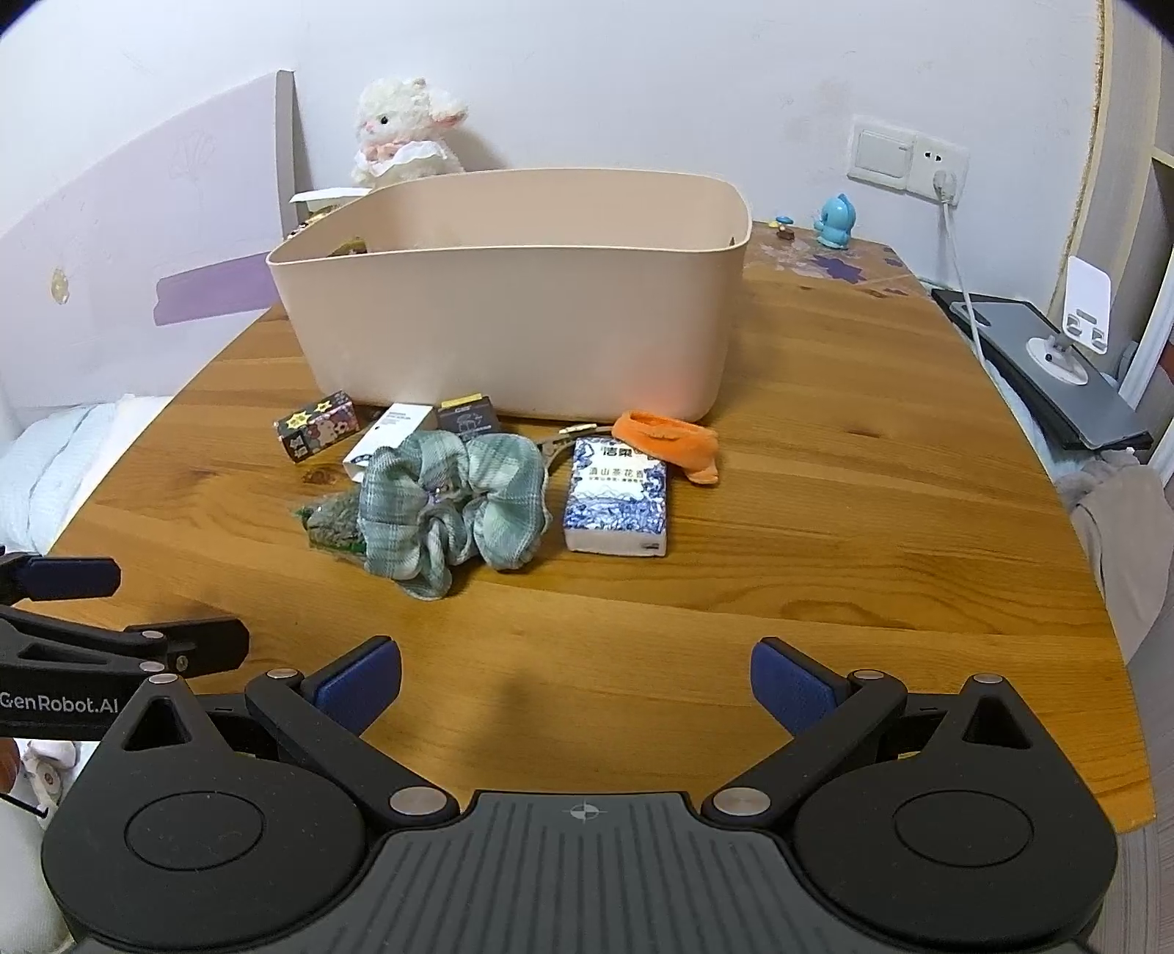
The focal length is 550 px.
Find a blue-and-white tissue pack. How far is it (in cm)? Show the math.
Position in the image: (617, 511)
Edge pixels: (569, 494), (665, 498)
Apparent size = sqrt((665 - 569)^2 + (498 - 494)^2) = 96 px
Real size: about 4.6 cm
Depth = focal length * real size / apparent size = 550 * 4.6 / 96 = 26.4 cm
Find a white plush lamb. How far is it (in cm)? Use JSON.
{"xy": [401, 124], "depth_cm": 52.2}
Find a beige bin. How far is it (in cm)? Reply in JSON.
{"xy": [560, 293], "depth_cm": 25.5}
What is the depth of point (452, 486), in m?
0.235
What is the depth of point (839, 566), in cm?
25.4
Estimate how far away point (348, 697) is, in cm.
10.0
